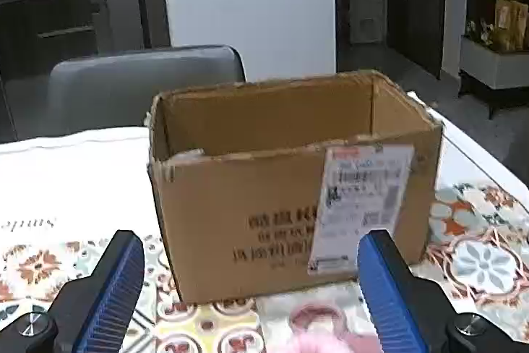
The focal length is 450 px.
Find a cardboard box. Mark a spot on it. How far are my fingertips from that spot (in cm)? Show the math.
Where the fingertips would meet: at (250, 241), depth ≈ 13.1 cm
Cardboard box: at (241, 157), depth ≈ 31.4 cm
Forward = object depth − fingertip depth = 31.4 − 13.1 = 18.3 cm
Right of the fingertips ≈ -0.6 cm
Down from the fingertips ≈ -1.2 cm
Total distance = √(forward² + right² + down²) = √(18.3² + (-0.6)² + (-1.2)²) = 18.3 cm
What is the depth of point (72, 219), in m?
0.503
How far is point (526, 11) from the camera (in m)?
2.045
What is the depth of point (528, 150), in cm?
56.5
